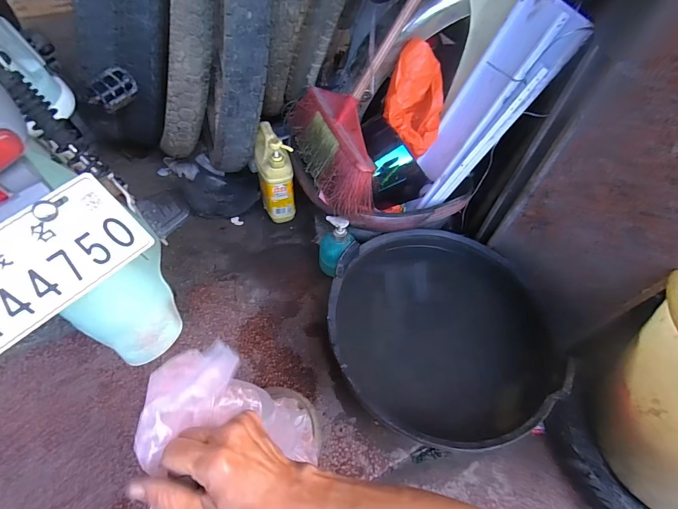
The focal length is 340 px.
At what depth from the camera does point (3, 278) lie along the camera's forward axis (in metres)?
0.32

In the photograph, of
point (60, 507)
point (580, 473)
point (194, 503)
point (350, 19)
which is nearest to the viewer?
point (194, 503)

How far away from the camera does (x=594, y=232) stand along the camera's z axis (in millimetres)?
561

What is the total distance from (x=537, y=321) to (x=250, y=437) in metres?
0.63

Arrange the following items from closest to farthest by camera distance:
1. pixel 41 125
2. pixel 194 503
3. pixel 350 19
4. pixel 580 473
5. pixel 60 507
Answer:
pixel 194 503
pixel 41 125
pixel 60 507
pixel 580 473
pixel 350 19

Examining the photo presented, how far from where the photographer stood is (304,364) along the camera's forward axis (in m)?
0.69

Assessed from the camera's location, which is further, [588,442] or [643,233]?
[588,442]

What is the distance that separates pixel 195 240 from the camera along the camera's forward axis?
0.85 metres

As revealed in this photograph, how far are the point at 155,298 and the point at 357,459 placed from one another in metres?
0.44

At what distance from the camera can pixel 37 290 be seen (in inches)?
13.11

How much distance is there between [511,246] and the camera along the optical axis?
0.72 metres

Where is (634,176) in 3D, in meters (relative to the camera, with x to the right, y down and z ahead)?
(0.424, -0.112, 0.481)

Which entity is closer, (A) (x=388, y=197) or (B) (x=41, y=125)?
(B) (x=41, y=125)

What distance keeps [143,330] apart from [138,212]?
0.22m

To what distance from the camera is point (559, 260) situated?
2.043 ft

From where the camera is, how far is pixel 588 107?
51.3 cm

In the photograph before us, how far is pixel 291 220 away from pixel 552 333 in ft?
2.12

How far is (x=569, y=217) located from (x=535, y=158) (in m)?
0.12

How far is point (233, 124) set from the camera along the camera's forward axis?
0.70 meters

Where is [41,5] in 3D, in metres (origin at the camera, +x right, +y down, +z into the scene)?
(-1.387, -1.158, 1.587)

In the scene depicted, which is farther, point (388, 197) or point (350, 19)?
point (350, 19)

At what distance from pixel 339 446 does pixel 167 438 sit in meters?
0.41

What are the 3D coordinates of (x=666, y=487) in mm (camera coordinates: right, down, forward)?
(511, 364, 519)
